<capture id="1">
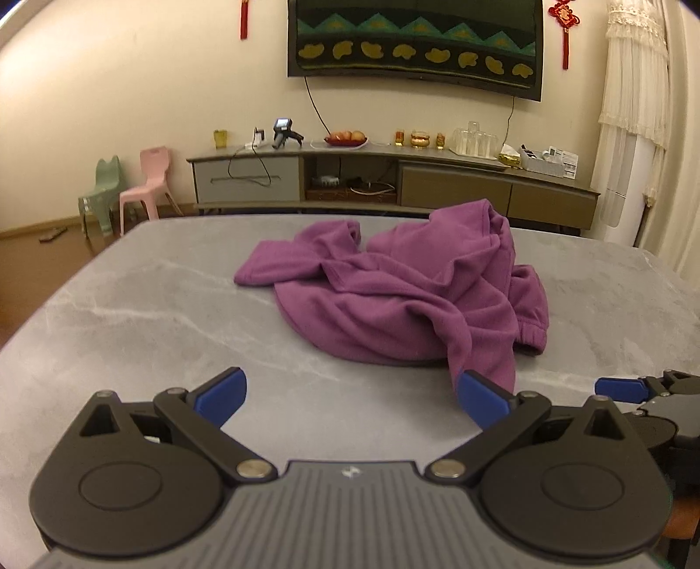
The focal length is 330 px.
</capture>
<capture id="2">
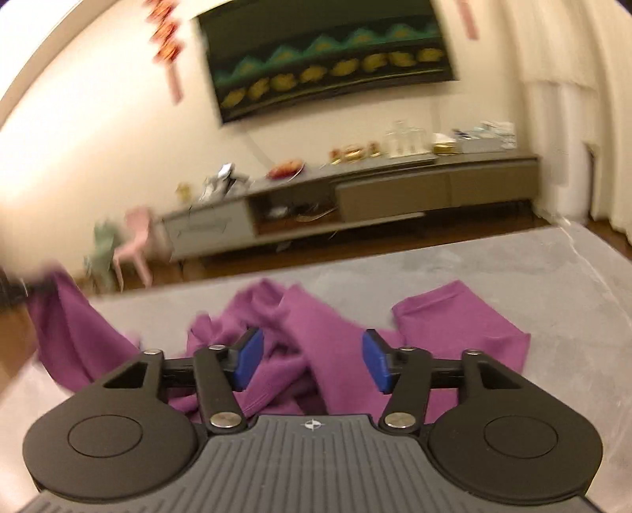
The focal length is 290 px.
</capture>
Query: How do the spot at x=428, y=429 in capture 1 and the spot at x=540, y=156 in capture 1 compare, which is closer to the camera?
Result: the spot at x=428, y=429 in capture 1
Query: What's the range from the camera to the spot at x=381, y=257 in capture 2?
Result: 0.55 m
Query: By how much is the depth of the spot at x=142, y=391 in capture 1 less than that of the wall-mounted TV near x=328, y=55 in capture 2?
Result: 1.09 m
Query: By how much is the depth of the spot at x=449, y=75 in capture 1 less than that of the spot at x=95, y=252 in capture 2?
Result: 0.54 m
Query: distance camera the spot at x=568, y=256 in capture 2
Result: 0.39 m
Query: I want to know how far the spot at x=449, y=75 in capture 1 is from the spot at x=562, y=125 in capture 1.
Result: 0.80 m
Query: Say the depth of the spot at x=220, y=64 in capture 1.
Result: 1.47 m
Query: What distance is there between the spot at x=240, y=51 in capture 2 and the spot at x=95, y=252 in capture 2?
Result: 1.89 m
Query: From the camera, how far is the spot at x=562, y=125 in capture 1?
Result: 1.52 m
